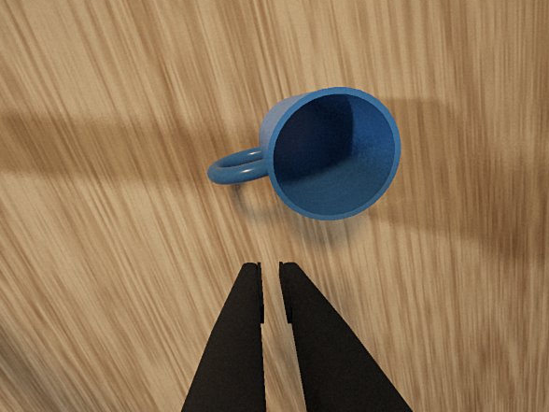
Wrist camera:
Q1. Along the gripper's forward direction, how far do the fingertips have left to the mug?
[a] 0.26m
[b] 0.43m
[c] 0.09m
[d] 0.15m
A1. [c] 0.09m

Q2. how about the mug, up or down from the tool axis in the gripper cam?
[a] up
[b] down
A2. [a] up

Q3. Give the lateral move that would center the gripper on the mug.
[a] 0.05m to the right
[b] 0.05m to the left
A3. [a] 0.05m to the right

